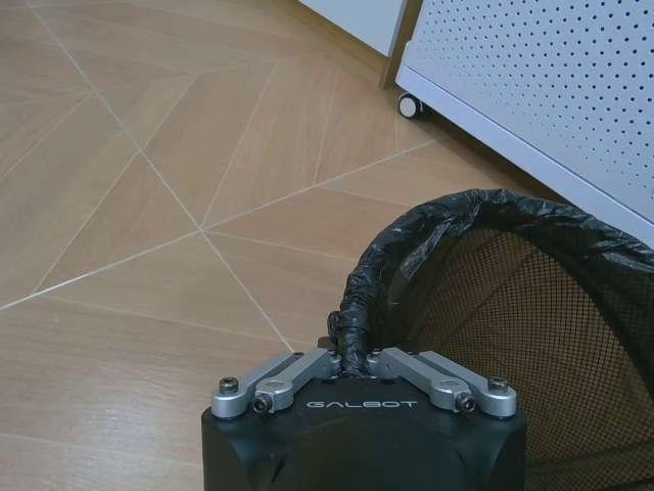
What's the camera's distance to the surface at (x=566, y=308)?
0.248 metres.
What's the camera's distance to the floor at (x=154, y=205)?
0.570 metres.
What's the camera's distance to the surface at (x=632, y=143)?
0.557 metres.
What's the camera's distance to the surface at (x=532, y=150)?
0.666 metres.
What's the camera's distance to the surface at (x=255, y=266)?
0.534 metres.
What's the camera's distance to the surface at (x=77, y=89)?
0.719 metres.
